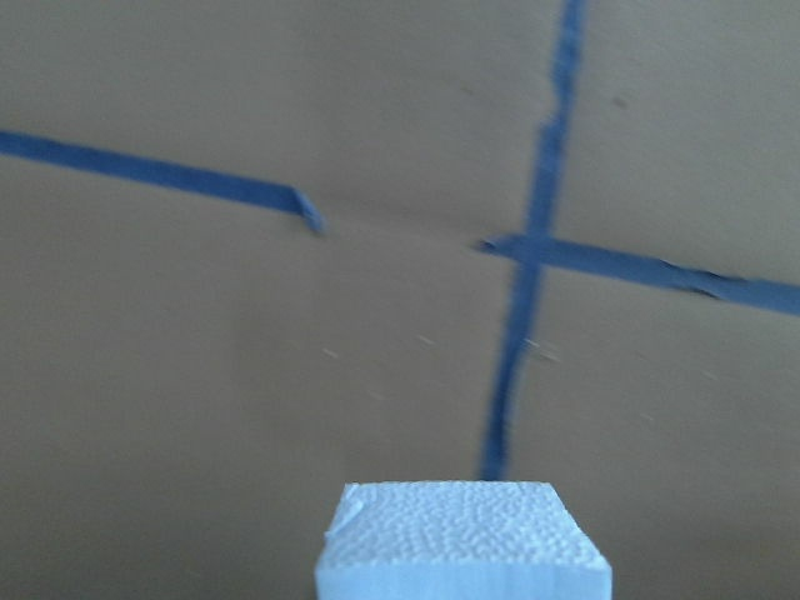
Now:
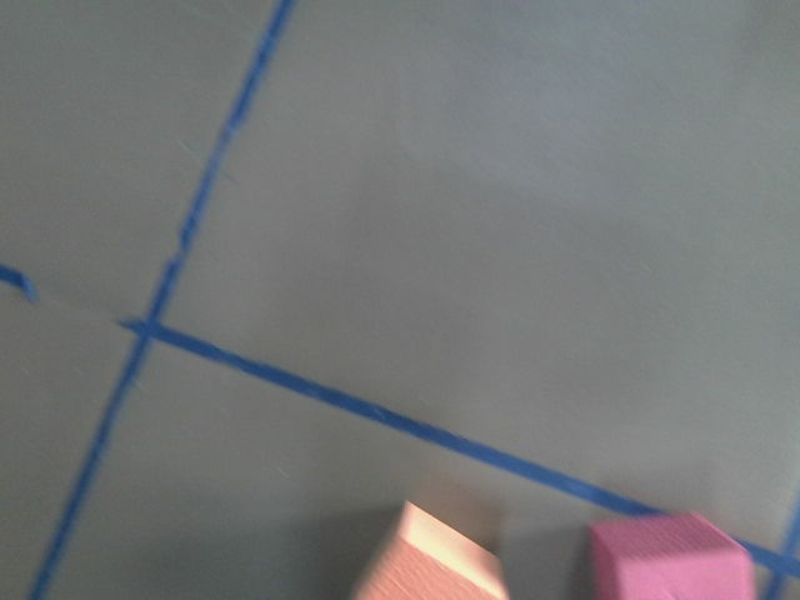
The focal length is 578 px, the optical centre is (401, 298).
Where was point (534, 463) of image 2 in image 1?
out of view
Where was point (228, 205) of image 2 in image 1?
[636, 20]
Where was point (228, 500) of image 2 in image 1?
[729, 523]
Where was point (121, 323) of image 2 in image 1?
[486, 244]
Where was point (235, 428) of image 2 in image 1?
[720, 396]
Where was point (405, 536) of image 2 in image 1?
out of view
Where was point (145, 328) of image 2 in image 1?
[529, 247]
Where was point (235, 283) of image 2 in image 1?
[674, 147]
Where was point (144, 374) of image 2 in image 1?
[536, 326]
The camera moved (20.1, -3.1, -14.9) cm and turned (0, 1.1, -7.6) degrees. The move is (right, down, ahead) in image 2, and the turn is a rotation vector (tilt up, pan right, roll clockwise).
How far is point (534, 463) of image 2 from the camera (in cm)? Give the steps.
In image 1: out of view, so can't triangulate
Depth by eye ≈ 33.5 cm
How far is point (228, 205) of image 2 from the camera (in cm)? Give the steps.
In image 1: (636, 20)
Lens distortion: small
With the camera's turn undone = (636, 20) rotated by (0, -1.1, 7.6) degrees = (657, 55)
Parallax in x = 657 - 228 = 429 px
Pixels from centre = 657 - 401 = 256 px
Depth = (focal length × move right - pixels from centre × move ahead) / parallax = (578 × 20.1 - 256 × (-14.9)) / 429 = (11617.8 - (-3814.4)) / 429 = 15432.2 / 429 = 36.0 cm
